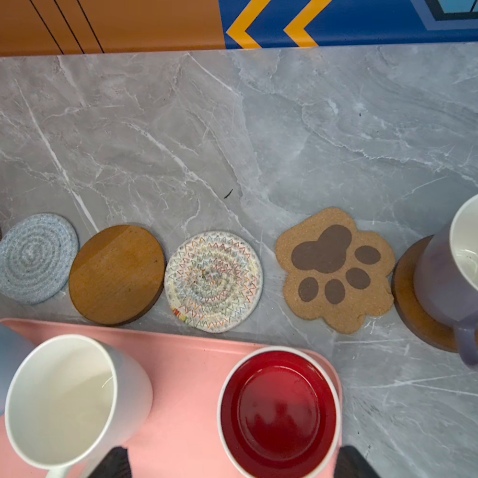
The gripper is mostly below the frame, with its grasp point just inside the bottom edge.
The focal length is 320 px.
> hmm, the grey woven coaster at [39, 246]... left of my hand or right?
left
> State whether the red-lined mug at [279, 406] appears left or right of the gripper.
right
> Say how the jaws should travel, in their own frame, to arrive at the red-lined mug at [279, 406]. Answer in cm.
4.0 right, then 14.0 down, then 15.0 forward
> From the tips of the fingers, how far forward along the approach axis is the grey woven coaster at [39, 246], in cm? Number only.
30.0
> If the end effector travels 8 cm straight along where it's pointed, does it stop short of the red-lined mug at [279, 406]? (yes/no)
Yes
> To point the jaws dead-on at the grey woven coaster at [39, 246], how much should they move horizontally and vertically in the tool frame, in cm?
23.1 left, then 5.4 down
